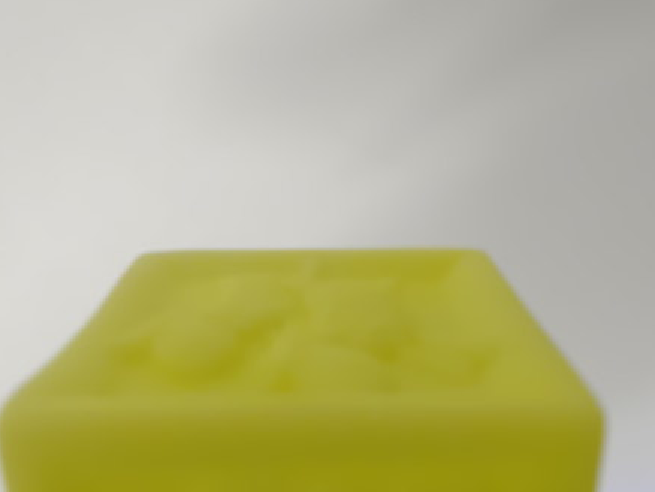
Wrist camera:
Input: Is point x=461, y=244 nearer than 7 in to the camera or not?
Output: No.
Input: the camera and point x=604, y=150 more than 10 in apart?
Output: Yes.
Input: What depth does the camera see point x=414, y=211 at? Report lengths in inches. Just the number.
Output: 14.5
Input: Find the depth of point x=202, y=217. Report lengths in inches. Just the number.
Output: 14.5
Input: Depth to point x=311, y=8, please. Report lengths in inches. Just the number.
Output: 13.5
